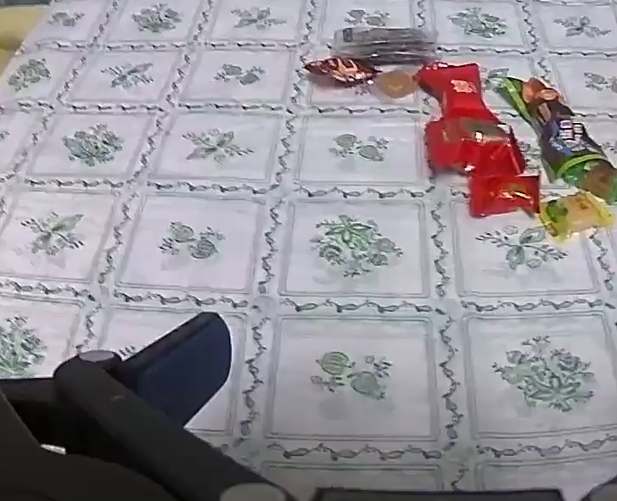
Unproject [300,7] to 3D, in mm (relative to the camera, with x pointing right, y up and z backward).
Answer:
(-12, 224, -562)

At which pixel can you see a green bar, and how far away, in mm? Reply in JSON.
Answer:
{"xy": [563, 136], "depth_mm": 412}

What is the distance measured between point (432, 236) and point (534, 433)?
13.9 centimetres

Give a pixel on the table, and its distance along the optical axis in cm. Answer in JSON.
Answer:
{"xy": [369, 375], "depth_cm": 32.7}

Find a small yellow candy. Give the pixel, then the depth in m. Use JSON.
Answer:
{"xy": [576, 214], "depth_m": 0.372}

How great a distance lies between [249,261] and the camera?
38.2 cm

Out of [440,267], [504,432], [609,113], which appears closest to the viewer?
[504,432]

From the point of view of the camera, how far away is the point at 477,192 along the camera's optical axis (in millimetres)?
391

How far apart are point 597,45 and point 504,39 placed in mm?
87

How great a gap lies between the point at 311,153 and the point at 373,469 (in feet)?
0.74

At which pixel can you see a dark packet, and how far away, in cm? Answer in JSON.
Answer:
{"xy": [385, 42], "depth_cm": 48.3}

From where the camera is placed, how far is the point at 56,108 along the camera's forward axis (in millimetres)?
492

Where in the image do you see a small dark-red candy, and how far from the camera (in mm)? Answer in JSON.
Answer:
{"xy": [337, 70], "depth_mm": 472}

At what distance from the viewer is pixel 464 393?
1.034 feet

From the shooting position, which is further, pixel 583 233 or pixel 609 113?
pixel 609 113

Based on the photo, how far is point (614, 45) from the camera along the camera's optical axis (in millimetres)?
505

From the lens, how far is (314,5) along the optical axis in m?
0.56

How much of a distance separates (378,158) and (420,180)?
0.04 metres

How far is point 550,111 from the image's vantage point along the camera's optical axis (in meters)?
0.42

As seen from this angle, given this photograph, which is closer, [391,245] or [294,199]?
[391,245]

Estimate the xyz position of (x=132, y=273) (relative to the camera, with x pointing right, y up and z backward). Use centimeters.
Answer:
(-10.9, -1.6, -38.2)

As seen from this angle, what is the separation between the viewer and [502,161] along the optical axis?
15.63 inches
